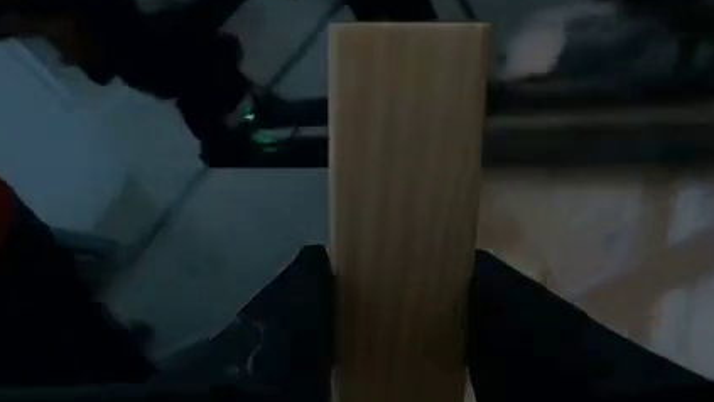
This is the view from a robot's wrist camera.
The surface at (302, 306) — depth? A rough figure will do. Use a full sentence.

The range from the camera to the surface at (302, 306) is 8 centimetres.

Which of these two is further from the camera: the pale wooden bar at (407, 217), the surface at (566, 168)? Use a full sentence.

Out of the pale wooden bar at (407, 217) and the surface at (566, 168), the one further from the camera is the surface at (566, 168).

Which is at a greater distance from the camera, the surface at (659, 137) or the surface at (301, 266)? Use a full sentence.

Seen from the camera, of the surface at (659, 137) and the surface at (301, 266) the further one is the surface at (659, 137).

How much extra distance from the camera does the surface at (500, 147) have compared with the surface at (362, 394)? A rough figure will do. Use a full sentence.

From the camera, the surface at (500, 147) is more distant than the surface at (362, 394) by 28 centimetres.

how far away is the surface at (385, 32) from the camera in this shot
A rough figure will do. Use a full sentence.

The camera is separated from the surface at (385, 32) by 8 centimetres.

